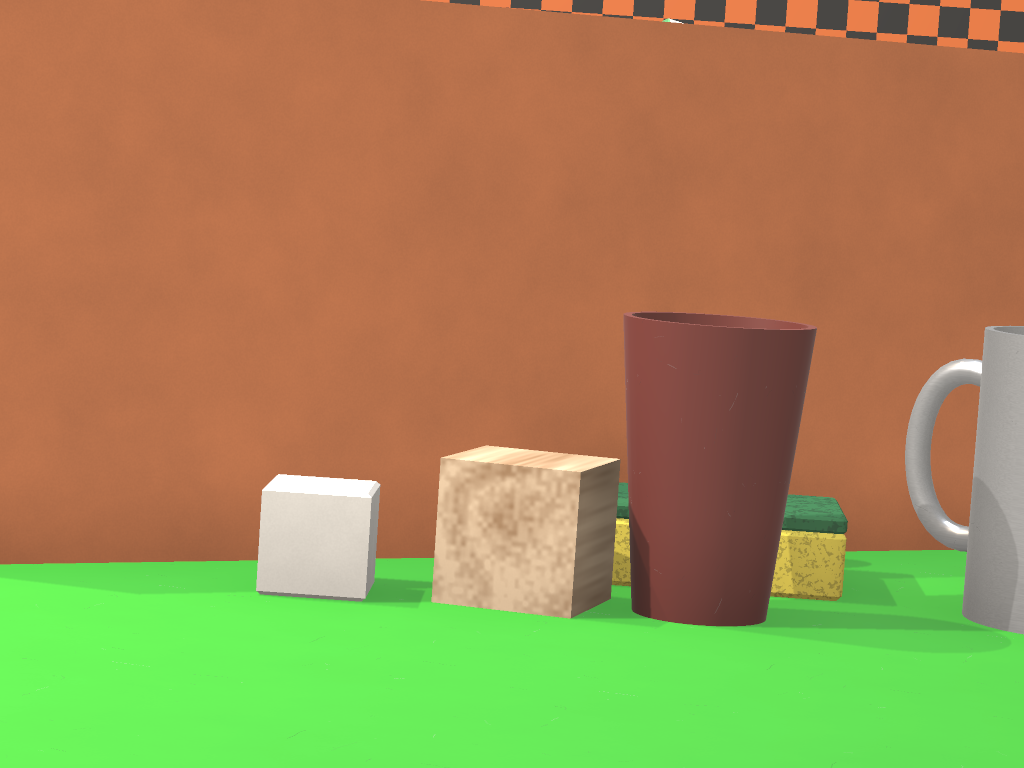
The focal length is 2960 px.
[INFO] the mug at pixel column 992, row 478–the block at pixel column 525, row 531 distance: 7 in
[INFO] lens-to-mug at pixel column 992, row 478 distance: 43 in
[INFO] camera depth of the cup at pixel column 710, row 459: 41 in
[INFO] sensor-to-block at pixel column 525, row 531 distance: 42 in
